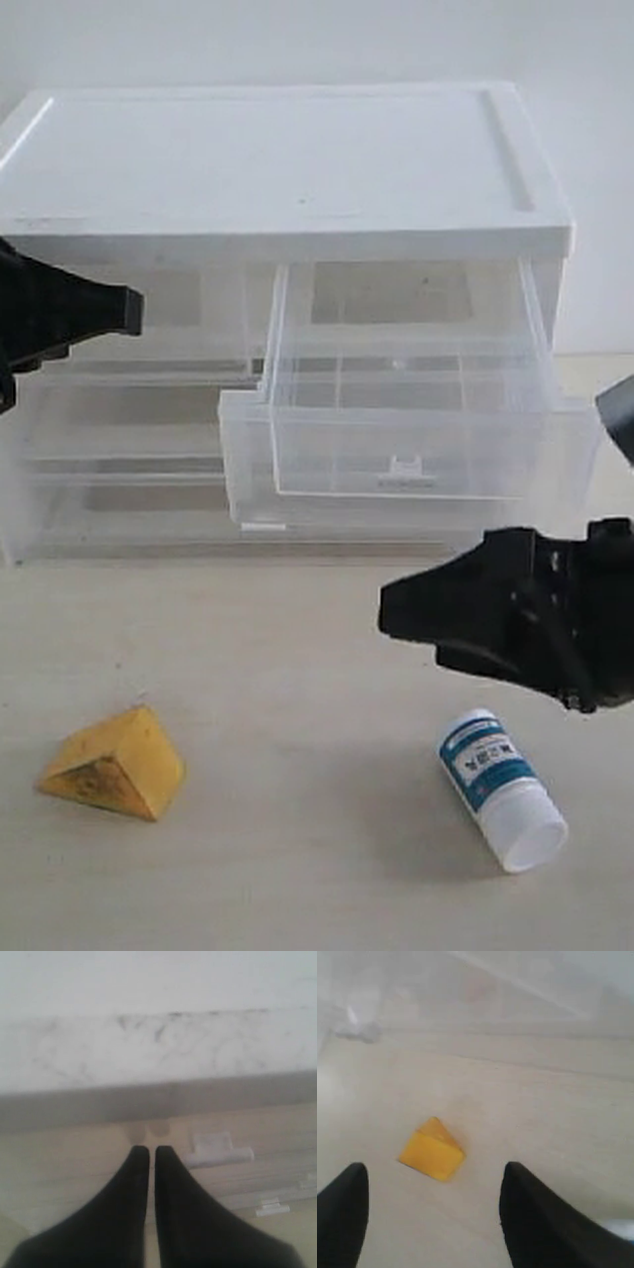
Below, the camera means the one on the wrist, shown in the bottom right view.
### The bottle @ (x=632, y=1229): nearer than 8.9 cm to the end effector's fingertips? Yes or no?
No.

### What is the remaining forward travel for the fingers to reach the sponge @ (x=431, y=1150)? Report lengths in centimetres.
About 14.5 cm.

